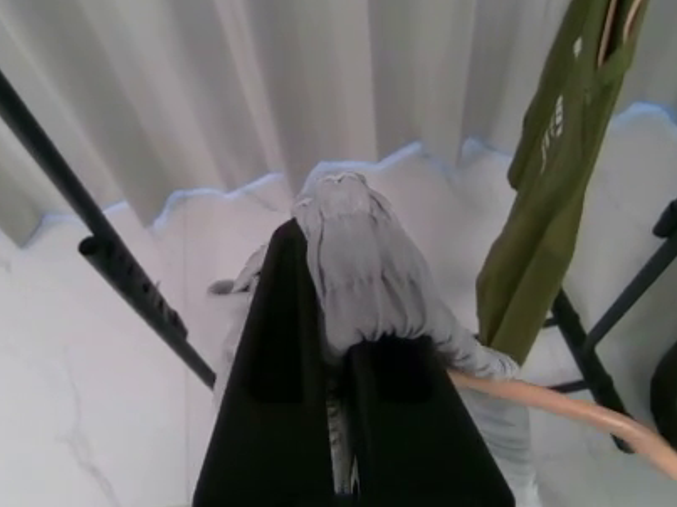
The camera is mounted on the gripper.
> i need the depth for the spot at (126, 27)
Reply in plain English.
Estimated at 3.5 ft.
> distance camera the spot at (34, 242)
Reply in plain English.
The depth is 4.9 ft.
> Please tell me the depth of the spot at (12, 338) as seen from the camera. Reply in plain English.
Maybe 4.4 ft.
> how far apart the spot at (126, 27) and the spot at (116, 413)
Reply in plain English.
I'd say 2.8 ft.
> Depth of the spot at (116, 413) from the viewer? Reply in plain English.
It's about 4.0 ft away.
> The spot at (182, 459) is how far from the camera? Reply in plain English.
The camera is 3.8 ft from the spot at (182, 459).
